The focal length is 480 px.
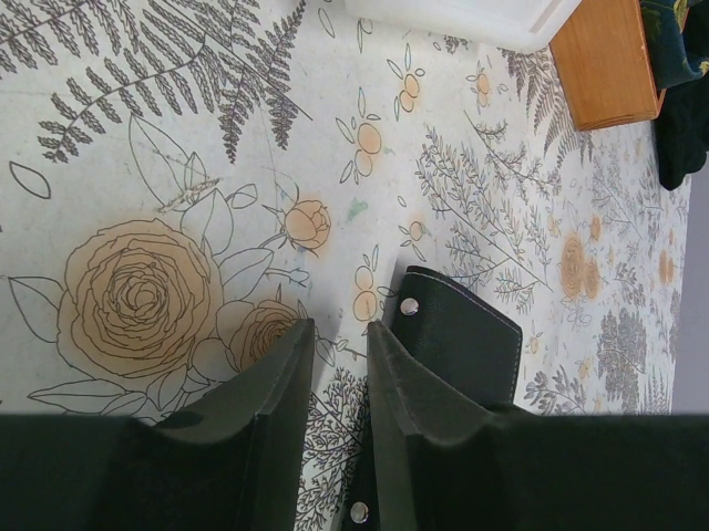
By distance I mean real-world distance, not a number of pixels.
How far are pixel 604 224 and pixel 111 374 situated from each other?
14.65 inches

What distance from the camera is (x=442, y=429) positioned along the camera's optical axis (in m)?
0.07

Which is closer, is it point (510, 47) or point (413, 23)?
point (413, 23)

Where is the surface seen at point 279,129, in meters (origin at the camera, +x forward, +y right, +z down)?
(0.144, -0.023, -0.041)

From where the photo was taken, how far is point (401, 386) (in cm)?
9.1

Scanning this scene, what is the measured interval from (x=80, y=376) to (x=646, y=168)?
0.52 metres

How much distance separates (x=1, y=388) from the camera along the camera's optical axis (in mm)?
94

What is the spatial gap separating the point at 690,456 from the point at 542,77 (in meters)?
0.30

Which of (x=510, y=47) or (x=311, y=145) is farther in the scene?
(x=510, y=47)

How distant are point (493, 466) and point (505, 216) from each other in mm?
229

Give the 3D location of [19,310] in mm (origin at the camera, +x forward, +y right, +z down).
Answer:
(96, -69, 9)

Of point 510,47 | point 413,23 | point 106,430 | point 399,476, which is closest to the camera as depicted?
point 106,430

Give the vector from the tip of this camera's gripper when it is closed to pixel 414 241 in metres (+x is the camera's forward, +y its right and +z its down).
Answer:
(0.045, 0.029, -0.030)

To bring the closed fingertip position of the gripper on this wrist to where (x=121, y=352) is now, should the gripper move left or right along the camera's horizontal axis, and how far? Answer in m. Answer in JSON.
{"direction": "left", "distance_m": 0.050}

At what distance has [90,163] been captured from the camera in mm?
106

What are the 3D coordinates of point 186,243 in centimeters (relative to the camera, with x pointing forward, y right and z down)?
(12.3, -4.3, -0.6)

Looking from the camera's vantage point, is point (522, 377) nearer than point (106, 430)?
No

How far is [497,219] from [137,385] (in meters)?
0.19

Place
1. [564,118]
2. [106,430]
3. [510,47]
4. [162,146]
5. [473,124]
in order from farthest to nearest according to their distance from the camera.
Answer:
1. [564,118]
2. [473,124]
3. [510,47]
4. [162,146]
5. [106,430]

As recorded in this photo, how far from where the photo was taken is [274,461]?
7.8 centimetres

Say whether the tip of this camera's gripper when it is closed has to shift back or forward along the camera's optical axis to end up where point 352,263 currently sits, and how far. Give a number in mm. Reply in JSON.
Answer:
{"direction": "forward", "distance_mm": 19}

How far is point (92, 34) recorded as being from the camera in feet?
0.35

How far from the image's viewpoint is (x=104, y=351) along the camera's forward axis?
10.8cm

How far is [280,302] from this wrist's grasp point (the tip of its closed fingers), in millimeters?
20

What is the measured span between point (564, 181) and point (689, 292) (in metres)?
0.45

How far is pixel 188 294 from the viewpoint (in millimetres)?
123

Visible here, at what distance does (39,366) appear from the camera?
0.323 ft
